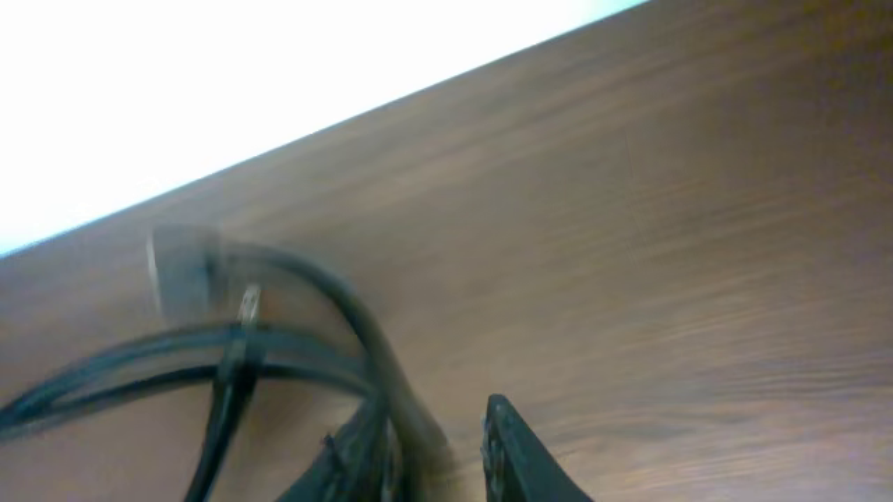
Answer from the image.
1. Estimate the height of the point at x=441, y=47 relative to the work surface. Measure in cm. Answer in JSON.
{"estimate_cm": 4.2}
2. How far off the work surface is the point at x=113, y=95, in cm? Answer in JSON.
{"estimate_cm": 14.4}
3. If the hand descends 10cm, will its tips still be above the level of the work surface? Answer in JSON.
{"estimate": true}
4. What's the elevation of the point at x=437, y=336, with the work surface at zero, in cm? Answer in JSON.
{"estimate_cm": 0.0}
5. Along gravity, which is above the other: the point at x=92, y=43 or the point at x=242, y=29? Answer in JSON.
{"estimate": "point at x=92, y=43"}
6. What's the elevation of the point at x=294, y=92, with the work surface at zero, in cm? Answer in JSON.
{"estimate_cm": 6.1}
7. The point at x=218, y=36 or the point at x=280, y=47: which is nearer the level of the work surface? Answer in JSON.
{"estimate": "point at x=280, y=47"}
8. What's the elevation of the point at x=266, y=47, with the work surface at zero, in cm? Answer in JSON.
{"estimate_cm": 12.3}
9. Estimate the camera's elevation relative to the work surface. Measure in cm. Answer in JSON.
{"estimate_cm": 37.1}
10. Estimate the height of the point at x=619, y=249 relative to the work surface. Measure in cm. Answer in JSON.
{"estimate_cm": 0.0}
